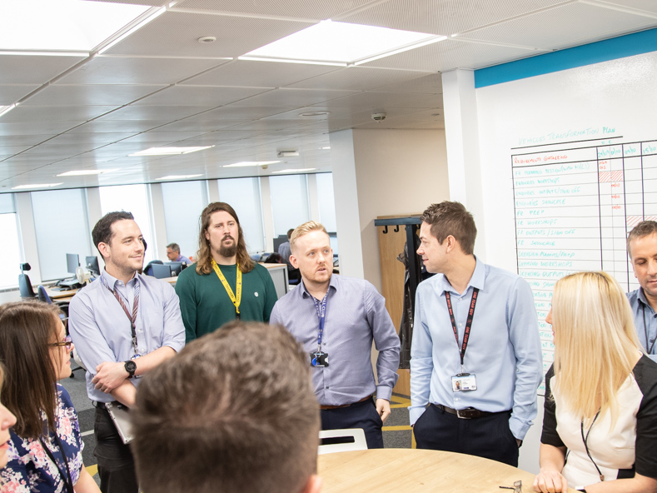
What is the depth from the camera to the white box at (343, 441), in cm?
236.1
